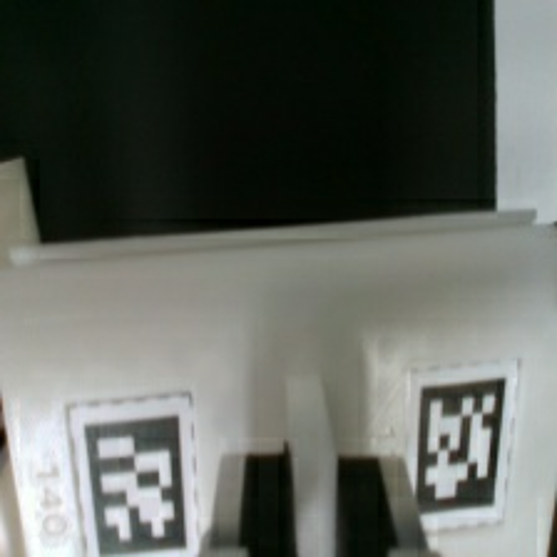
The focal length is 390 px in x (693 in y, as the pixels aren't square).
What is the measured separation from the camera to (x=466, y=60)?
0.14 metres

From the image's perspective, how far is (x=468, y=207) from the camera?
0.15m

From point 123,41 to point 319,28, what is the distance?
6.6 centimetres

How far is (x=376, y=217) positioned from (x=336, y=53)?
3.7 cm

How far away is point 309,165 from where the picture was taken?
0.473 feet

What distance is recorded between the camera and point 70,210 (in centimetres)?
13.9

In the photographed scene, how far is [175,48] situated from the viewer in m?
0.13

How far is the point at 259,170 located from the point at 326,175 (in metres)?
0.03

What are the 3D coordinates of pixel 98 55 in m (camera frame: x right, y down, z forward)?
(-0.062, -0.041, 0.132)

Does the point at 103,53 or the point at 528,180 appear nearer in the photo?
the point at 103,53

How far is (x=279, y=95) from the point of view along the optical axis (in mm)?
139

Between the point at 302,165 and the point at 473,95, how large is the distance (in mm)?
65

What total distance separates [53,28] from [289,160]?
8.2 centimetres

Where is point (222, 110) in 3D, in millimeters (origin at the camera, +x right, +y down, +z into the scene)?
(-21, -32, 138)

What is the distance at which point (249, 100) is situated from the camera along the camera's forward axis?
0.14 meters

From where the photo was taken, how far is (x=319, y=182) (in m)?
0.14

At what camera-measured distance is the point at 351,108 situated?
0.14 m

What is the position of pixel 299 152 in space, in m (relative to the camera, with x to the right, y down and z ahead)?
(0.006, -0.025, 0.143)

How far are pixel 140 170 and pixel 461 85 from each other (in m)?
0.12
